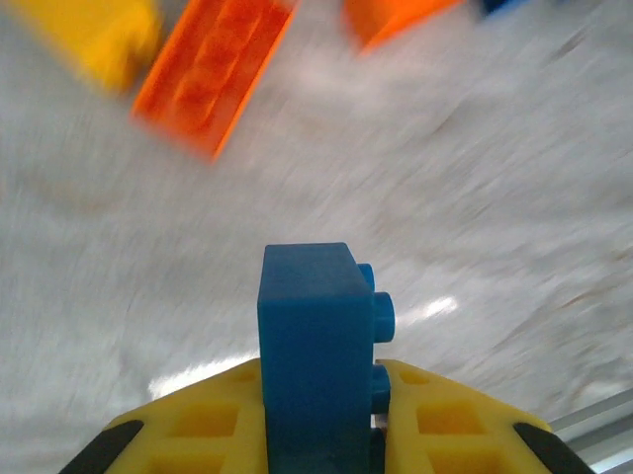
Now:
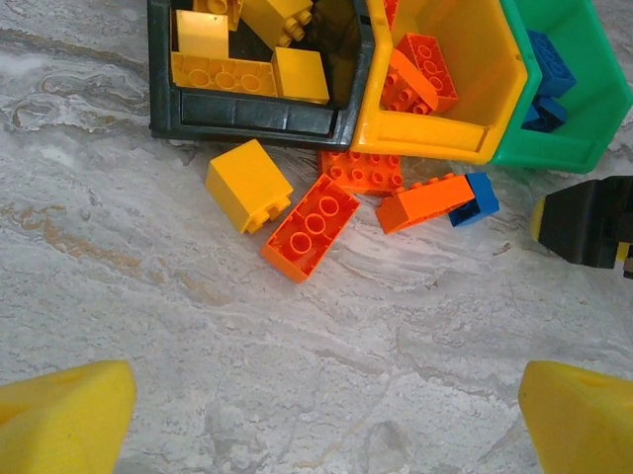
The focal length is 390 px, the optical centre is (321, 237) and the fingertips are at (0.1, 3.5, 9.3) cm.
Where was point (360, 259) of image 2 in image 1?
[319, 102]
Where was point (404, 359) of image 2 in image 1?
[391, 244]
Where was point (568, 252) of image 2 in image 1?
out of view
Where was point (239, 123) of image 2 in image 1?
out of view
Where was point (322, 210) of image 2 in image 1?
[227, 32]
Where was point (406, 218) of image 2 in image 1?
[378, 26]
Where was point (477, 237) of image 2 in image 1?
[523, 32]
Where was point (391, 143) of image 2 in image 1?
out of view
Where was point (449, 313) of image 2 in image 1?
[465, 167]
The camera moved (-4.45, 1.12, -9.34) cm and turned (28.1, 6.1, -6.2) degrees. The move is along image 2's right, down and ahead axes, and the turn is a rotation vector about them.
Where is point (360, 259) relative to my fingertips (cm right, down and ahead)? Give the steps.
Same point in image 1: (319, 102)
Lens distortion: small
Corrected for the turn = (319, 102) rotated by (-28.1, -6.1, 6.2) degrees = (281, 297)
Parallax in x = 281 − 360 = -79 px
Pixels from centre = 281 − 321 = -40 px
Depth = (focal length × move right − pixels from centre × move ahead) / parallax = (390 × (-4.45) − (-40) × (-9.34)) / (-79) = (-1735.5 − 373.6) / (-79) = -2109.1 / (-79) = 26.7 cm
Right of the camera = (x − centre x) × depth / focal length = (360 − 321) × 26.7 / 390 = 2.7 cm
Down from the camera = (y − centre y) × depth / focal length = (259 − 237) × 26.7 / 390 = 1.5 cm
From the fingertips = (right, down, depth) − fingertips = (2.7, 1.5, 26.7) − (0.1, 3.5, 9.3) = (2.6, -2.0, 17.4) cm
If I closed now, would that point be between the fingertips? no
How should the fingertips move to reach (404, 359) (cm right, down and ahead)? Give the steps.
Same point in image 1: (391, 244)
Lens distortion: small
Corrected for the turn = (391, 244) rotated by (-28.1, -6.1, 6.2) degrees = (342, 459)
Parallax in y = 459 − 359 = 100 px
Pixels from centre = 459 − 237 = 222 px
Depth = (focal length × move down − pixels from centre × move ahead) / parallax = (390 × 1.12 − 222 × (-9.34)) / 100 = (436.8 − (-2073.48)) / 100 = 2510.28 / 100 = 25.1 cm
Right of the camera = (x − centre x) × depth / focal length = (404 − 321) × 25.1 / 390 = 5.3 cm
Down from the camera = (y − centre y) × depth / focal length = (359 − 237) × 25.1 / 390 = 7.9 cm
From the fingertips = (right, down, depth) − fingertips = (5.3, 7.9, 25.1) − (0.1, 3.5, 9.3) = (5.2, 4.4, 15.8) cm
If I closed now, would that point be between the fingertips? no
